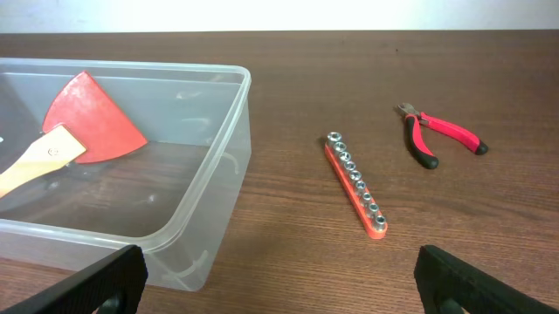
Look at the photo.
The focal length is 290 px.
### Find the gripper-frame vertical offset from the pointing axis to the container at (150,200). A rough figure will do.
9 centimetres down.

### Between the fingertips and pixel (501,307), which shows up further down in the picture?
Pixel (501,307).

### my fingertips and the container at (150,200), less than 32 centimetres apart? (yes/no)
Yes.

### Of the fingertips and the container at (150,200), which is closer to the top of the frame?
The container at (150,200).

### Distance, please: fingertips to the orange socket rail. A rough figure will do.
Around 17 centimetres.

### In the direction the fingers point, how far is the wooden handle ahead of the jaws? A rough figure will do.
Around 19 centimetres.

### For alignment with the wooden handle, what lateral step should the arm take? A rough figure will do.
23 centimetres left.

